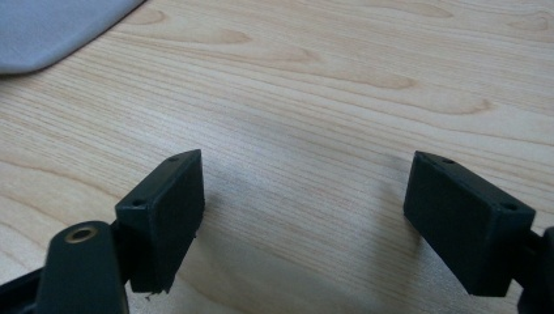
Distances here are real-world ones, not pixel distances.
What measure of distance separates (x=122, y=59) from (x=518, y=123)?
18.4 centimetres

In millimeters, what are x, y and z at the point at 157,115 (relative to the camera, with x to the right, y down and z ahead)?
(-52, -18, 124)

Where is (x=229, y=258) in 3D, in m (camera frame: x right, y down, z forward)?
(-0.016, 0.034, 0.095)

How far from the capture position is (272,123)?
121mm

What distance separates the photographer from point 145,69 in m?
0.137

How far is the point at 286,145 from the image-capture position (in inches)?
4.56

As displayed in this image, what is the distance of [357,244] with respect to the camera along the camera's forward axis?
0.097 metres

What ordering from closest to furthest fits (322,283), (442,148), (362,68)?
1. (322,283)
2. (442,148)
3. (362,68)

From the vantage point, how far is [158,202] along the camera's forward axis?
62mm

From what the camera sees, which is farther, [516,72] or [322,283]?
[516,72]

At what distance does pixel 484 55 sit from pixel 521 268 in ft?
0.390

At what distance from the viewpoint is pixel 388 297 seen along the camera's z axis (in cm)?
8.9

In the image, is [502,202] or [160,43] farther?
[160,43]

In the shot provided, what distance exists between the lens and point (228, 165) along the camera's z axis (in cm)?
11.2

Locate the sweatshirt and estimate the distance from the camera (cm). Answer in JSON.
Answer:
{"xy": [52, 25], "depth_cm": 15.2}

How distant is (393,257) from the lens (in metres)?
0.095

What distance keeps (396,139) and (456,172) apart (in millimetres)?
44
